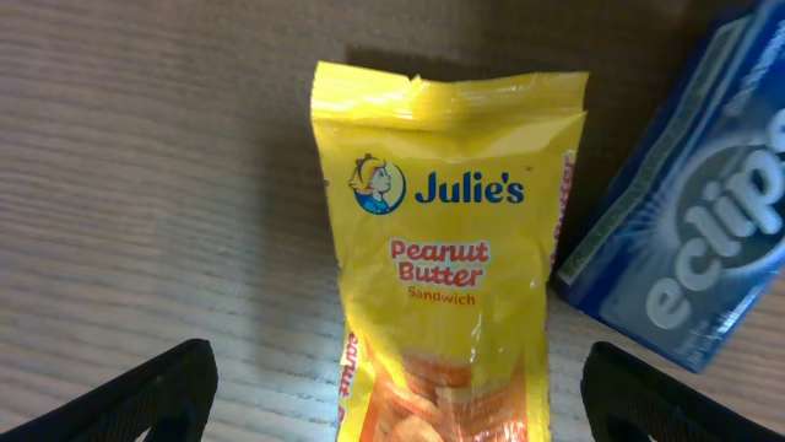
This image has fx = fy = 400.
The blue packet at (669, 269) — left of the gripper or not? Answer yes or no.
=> no
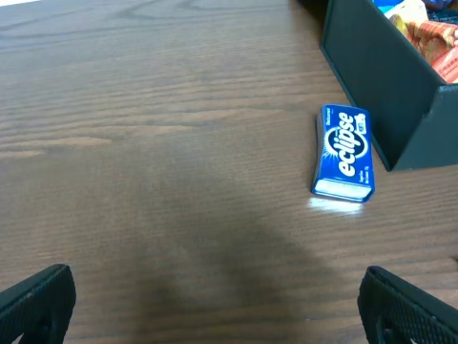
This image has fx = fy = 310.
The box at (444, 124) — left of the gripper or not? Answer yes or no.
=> no
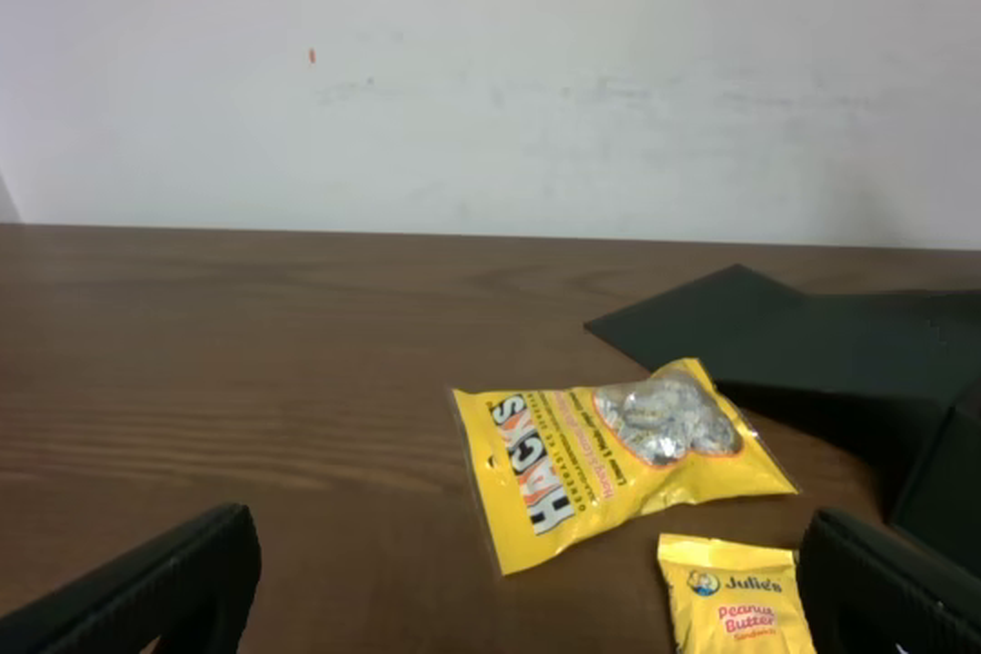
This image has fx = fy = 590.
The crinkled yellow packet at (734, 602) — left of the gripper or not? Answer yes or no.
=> no
